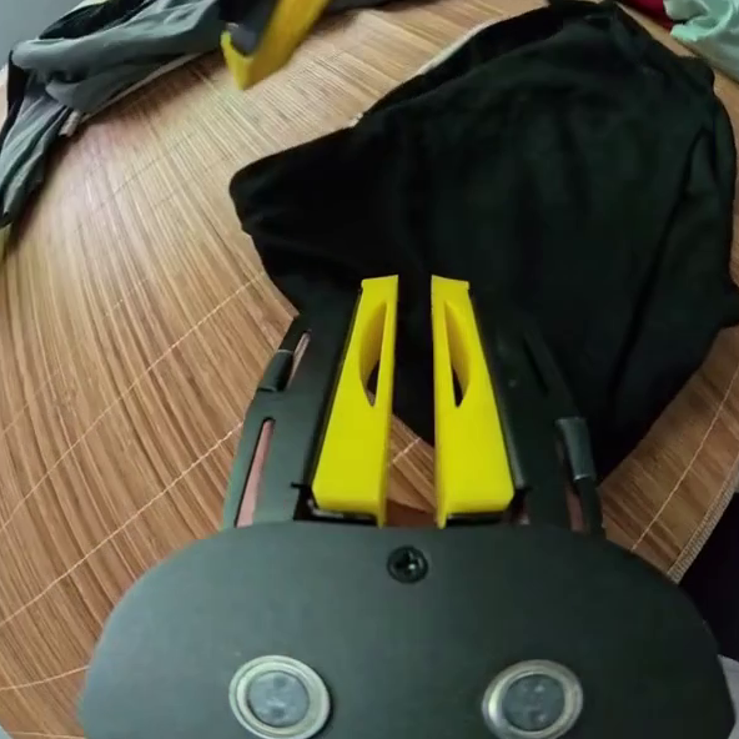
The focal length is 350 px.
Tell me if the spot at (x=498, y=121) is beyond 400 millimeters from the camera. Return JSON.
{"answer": false}
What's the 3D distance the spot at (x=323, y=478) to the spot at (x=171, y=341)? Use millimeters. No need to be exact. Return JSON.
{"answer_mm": 196}
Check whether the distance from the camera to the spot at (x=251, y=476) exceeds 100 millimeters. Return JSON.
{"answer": false}
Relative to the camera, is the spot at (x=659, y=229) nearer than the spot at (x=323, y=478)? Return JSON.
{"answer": false}
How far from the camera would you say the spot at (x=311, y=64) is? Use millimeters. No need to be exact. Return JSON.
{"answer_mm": 266}
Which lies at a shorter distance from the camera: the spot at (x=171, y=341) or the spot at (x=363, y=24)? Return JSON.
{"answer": "spot at (x=171, y=341)"}
